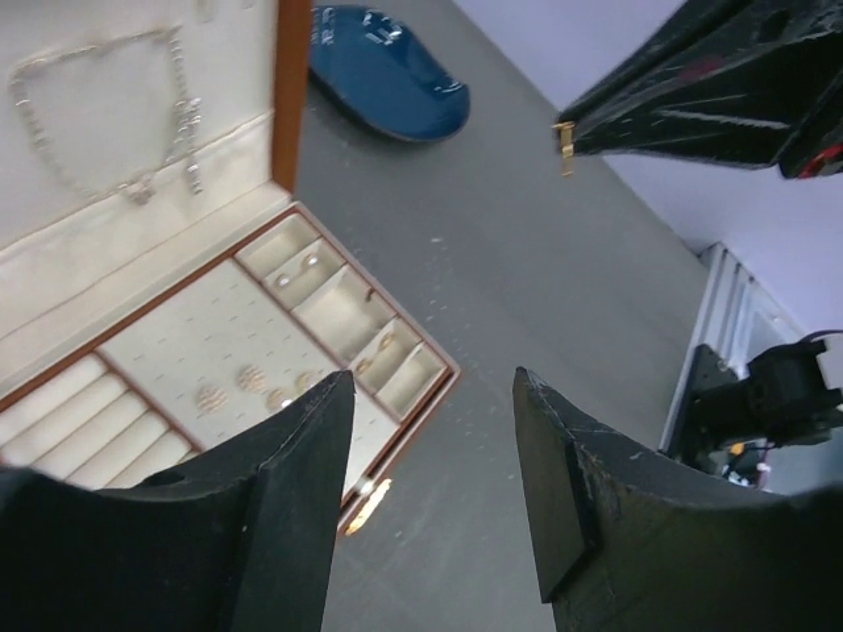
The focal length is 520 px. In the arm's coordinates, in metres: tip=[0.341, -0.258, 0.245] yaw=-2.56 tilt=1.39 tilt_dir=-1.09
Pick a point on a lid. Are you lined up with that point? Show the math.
Lid: at (103, 119)
Where the gripper would land if it went straight down: (270, 497)
Offset right in the image ≈ -0.119 m
Offset up in the image ≈ 0.120 m
Image right, in the arm's axes = (cos(yaw), sin(yaw)) = (cos(-2.56), sin(-2.56)) = (-0.836, -0.549)
Image up, in the arm's axes = (-sin(yaw), cos(yaw)) = (0.549, -0.836)
Move = offset right × image right + offset up × image up = -0.119 × (-0.836, -0.549) + 0.120 × (0.549, -0.836) = (0.165, -0.035) m
Target = tip + move = (0.341, -0.258) + (0.165, -0.035) = (0.506, -0.293) m
Length of the move = √(0.165² + (-0.035)²) = 0.169 m
Lined up (within 0.02 m)? 0.169 ≥ 0.02, so no
